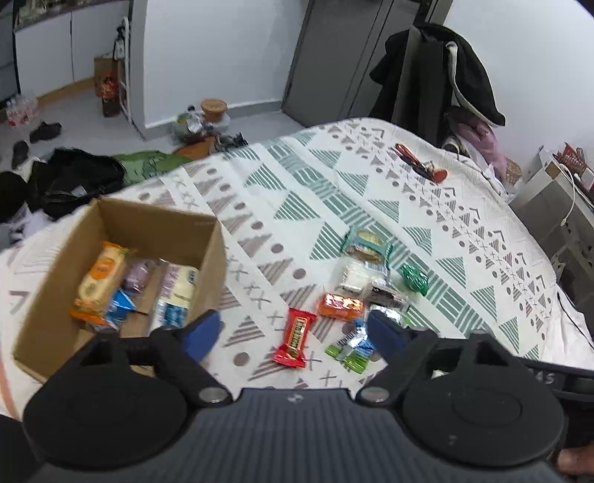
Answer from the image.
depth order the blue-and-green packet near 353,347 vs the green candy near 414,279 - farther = the green candy
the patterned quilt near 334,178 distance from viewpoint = 50 cm
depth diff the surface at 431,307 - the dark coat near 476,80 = -25 cm
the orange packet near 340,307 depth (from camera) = 31 cm
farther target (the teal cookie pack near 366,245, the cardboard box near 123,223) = the teal cookie pack
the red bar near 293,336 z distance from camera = 28 cm
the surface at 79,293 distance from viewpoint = 22 cm
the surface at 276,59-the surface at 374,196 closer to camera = the surface at 374,196
